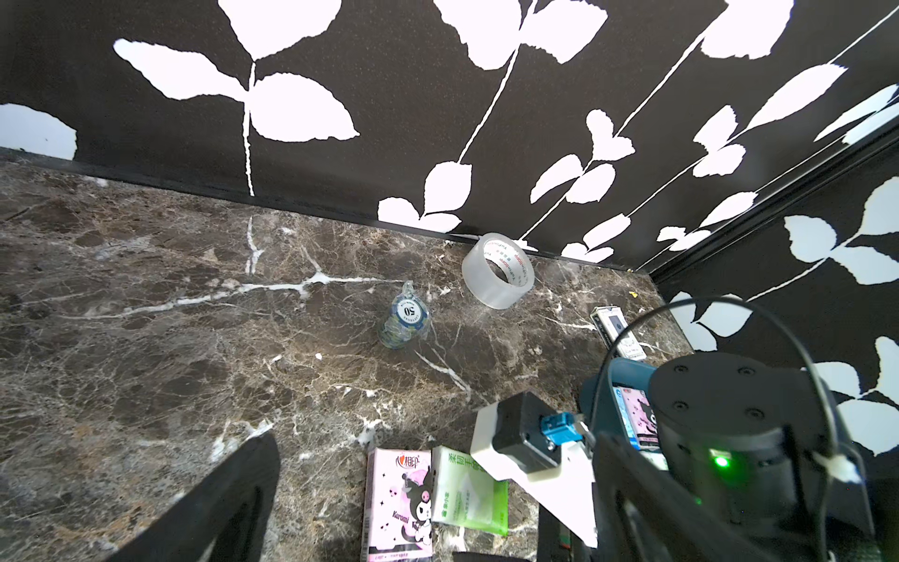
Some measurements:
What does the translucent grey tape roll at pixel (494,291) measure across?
roughly 9.2 cm
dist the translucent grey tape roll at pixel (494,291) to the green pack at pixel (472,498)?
roughly 23.1 cm
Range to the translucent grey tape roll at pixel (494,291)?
roughly 43.6 cm
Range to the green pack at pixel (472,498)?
roughly 27.7 cm
